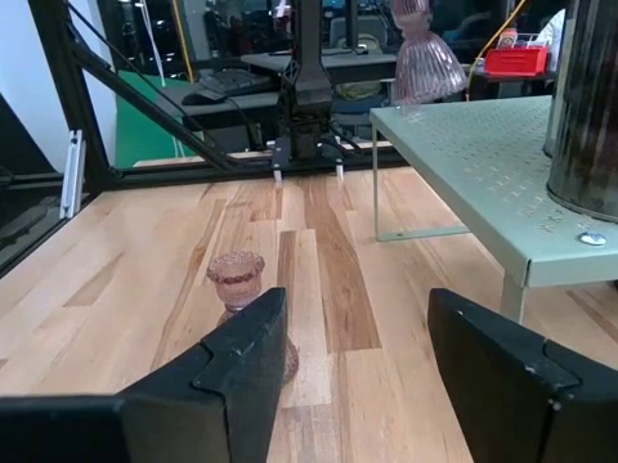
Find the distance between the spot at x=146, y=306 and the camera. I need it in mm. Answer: Approximately 413 mm.
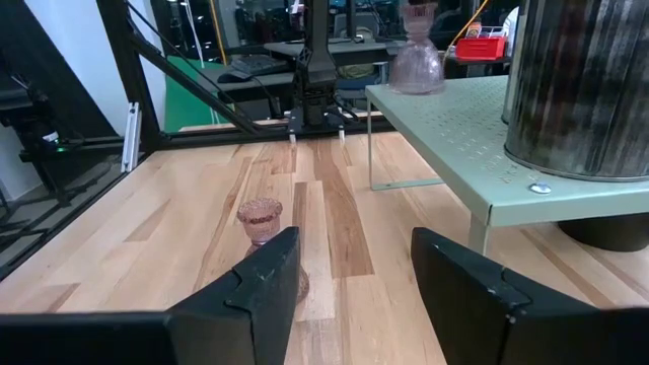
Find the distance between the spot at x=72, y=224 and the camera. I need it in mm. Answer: Approximately 466 mm.
